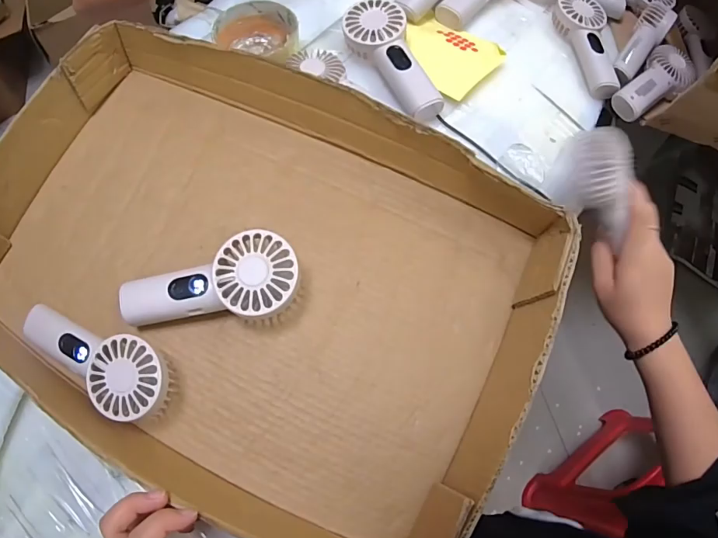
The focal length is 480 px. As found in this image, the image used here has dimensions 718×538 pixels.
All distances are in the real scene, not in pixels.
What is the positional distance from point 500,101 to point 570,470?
0.86 m

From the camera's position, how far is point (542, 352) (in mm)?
294

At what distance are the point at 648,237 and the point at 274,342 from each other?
320 millimetres

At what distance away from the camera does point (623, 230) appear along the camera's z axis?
35.7cm

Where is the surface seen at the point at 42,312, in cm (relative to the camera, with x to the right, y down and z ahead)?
(-25.1, 3.7, 31.8)

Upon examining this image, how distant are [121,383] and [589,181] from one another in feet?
1.24

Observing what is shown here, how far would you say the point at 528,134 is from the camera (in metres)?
0.42

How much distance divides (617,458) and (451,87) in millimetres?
944

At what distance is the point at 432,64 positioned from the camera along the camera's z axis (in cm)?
43.3

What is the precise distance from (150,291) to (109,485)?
166 mm

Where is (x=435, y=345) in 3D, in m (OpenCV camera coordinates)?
(0.058, 0.058, 0.357)

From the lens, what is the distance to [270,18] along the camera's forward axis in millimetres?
426

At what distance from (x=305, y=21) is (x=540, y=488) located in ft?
3.42

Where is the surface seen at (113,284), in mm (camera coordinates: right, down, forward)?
(-206, 15, 362)

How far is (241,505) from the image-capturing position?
29.6 cm

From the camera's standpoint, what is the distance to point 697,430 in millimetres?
305

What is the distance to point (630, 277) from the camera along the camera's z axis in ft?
1.17

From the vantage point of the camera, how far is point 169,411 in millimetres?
333
